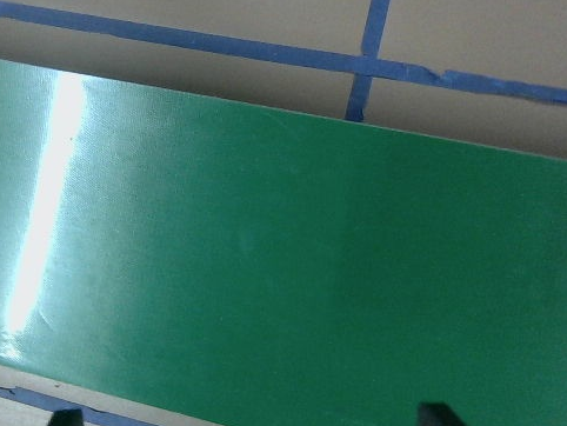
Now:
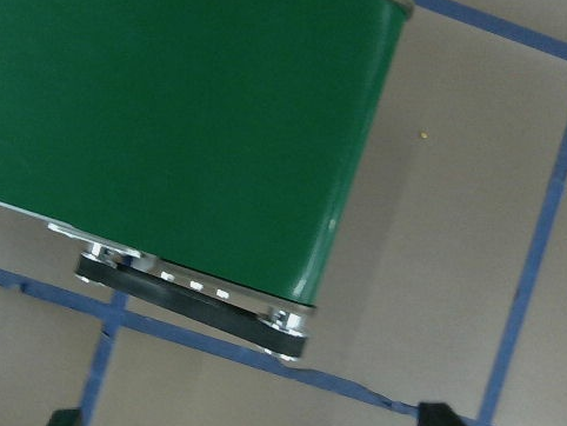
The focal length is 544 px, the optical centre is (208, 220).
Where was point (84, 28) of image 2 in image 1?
out of view
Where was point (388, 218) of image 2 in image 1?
out of view
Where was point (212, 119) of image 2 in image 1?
out of view
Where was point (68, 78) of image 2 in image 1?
out of view
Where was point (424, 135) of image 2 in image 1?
out of view
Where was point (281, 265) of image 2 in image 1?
out of view
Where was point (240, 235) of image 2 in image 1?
out of view
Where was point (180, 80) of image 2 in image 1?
out of view
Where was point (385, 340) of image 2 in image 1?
out of view
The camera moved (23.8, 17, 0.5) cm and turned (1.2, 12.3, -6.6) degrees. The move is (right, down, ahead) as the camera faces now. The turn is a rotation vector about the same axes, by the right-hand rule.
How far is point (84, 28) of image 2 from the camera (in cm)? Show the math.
Match in image 1: out of view, so can't triangulate
Depth: about 26.0 cm
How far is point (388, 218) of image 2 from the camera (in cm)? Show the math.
Match in image 1: out of view, so can't triangulate
Depth: about 33.4 cm
